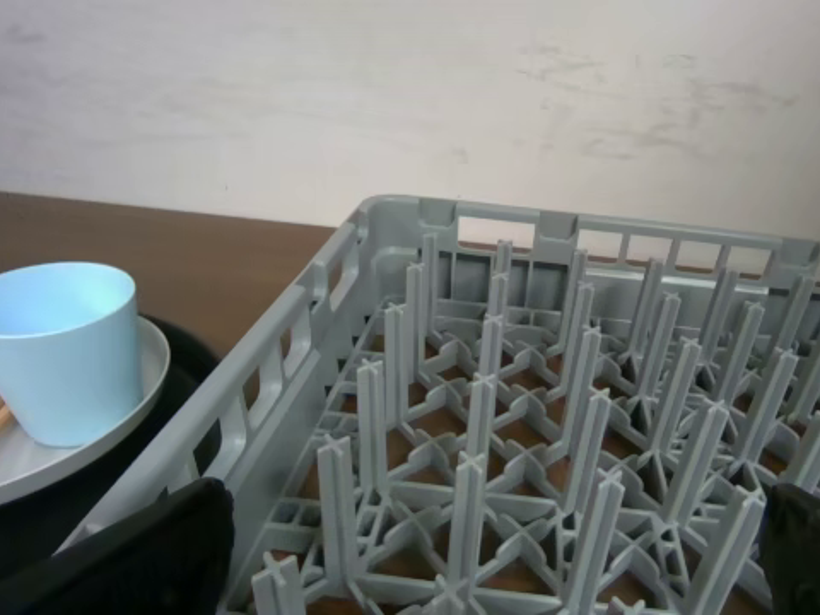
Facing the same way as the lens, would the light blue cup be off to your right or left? left
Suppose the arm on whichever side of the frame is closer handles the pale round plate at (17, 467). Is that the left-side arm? yes
